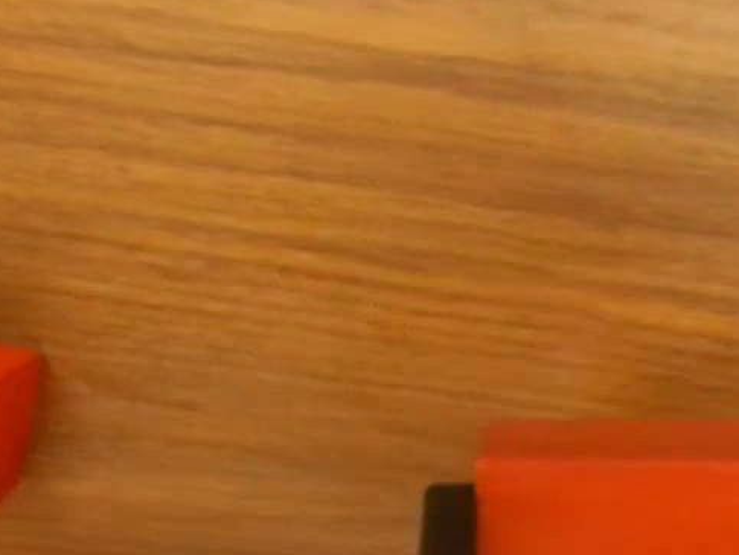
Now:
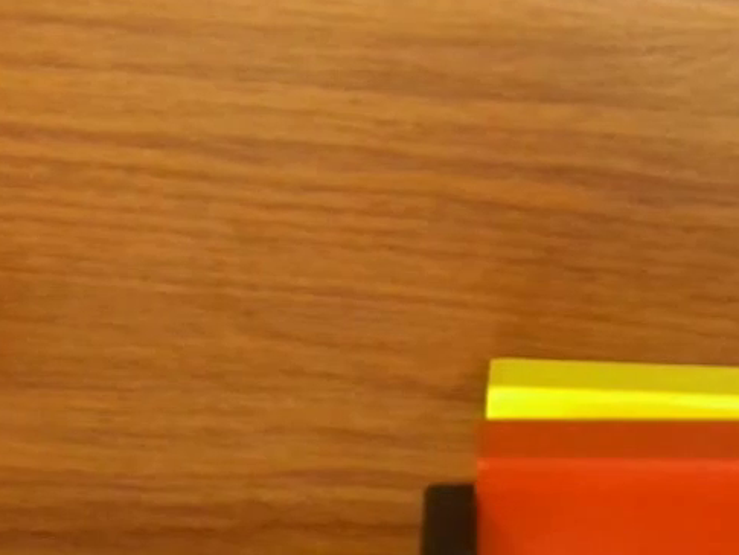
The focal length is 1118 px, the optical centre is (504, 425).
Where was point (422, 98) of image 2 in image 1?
[572, 221]
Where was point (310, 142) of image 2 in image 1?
[460, 254]
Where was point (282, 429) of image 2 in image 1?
[407, 520]
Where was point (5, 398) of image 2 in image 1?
[138, 477]
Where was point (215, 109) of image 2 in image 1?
[371, 217]
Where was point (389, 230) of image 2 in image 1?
[528, 342]
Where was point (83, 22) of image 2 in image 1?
[249, 126]
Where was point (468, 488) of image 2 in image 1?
on the gripper
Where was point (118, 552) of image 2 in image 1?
out of view
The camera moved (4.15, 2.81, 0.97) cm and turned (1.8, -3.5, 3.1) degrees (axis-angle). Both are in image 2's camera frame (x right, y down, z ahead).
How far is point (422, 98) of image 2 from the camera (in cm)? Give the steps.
Match in image 1: (572, 221)
Lens distortion: small
Without the rotation = (572, 221) rotated by (-1.8, 3.5, -3.1) degrees = (630, 251)
Disparity in x = 630 - 422 = 208 px
Pixels from centre = 630 - 504 = 126 px
Depth = (focal length * move right - pixels from centre * move ahead) / disparity = (1118 * 4.15 - 126 * 0.97) / 208 = (4639.7 - 122.22) / 208 = 4517.48 / 208 = 21.7 cm
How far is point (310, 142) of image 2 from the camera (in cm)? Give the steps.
Match in image 1: (460, 254)
Lens distortion: small
Without the rotation = (460, 254) rotated by (-1.8, 3.5, -3.1) degrees = (520, 291)
Disparity in x = 520 - 310 = 210 px
Pixels from centre = 520 - 504 = 16 px
Depth = (focal length * move right - pixels from centre * move ahead) / disparity = (1118 * 4.15 - 16 * 0.97) / 210 = (4639.7 - 15.52) / 210 = 4624.18 / 210 = 22.0 cm
